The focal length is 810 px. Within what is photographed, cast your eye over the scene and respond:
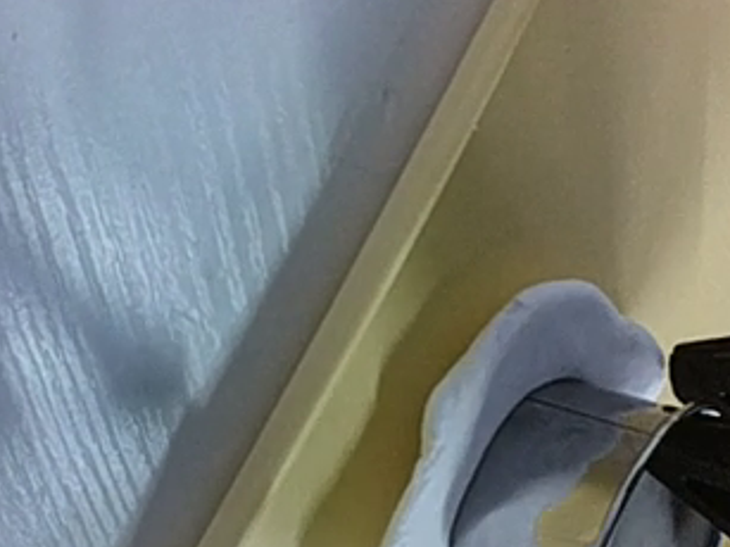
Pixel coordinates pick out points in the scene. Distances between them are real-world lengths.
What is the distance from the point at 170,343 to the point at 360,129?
4.4cm

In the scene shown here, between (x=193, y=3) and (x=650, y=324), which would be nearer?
(x=193, y=3)

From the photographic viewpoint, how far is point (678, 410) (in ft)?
0.47

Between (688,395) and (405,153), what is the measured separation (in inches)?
3.39

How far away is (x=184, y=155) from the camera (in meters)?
0.11

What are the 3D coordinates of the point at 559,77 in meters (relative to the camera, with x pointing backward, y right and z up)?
(-0.145, 0.037, 0.036)

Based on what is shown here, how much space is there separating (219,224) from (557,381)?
0.08m

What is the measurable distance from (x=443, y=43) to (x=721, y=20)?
0.09 metres

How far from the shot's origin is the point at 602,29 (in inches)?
5.88

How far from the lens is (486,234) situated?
14.5cm

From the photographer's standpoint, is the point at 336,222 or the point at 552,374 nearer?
the point at 336,222

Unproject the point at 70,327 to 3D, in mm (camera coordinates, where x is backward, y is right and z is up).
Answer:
(-106, -40, -7)

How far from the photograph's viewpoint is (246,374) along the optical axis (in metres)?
0.12

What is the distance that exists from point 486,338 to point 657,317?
0.231 feet

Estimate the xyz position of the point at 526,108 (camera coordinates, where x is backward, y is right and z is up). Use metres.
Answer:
(-0.142, 0.029, 0.030)

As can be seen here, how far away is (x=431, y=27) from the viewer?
12.8cm

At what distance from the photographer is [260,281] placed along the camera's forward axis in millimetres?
122

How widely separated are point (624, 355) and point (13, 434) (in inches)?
4.69

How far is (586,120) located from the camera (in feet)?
0.50

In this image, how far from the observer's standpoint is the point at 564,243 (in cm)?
15.9

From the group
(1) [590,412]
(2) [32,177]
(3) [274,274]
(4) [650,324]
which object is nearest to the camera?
(2) [32,177]

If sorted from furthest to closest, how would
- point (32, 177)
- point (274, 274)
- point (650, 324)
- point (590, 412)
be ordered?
1. point (650, 324)
2. point (590, 412)
3. point (274, 274)
4. point (32, 177)

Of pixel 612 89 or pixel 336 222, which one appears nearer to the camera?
pixel 336 222
